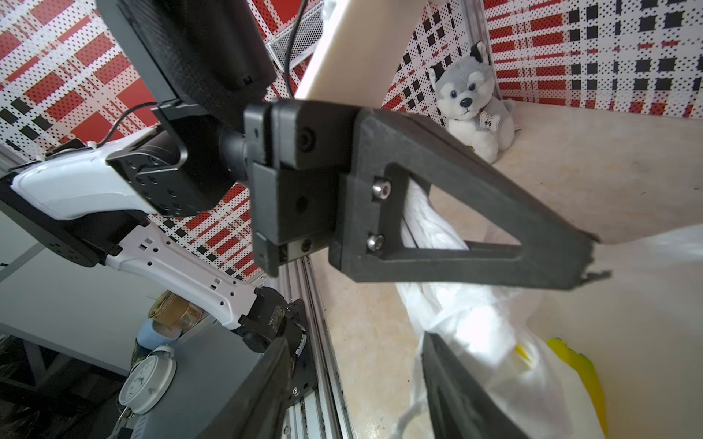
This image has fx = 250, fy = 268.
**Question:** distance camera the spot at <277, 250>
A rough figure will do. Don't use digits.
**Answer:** Ten centimetres

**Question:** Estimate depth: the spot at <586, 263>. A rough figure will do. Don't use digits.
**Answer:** Seven centimetres

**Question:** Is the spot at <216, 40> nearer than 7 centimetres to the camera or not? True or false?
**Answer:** False

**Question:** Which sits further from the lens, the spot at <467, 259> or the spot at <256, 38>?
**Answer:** The spot at <256, 38>

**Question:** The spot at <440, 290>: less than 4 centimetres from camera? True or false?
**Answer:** False

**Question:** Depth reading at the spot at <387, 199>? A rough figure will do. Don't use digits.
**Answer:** Ten centimetres

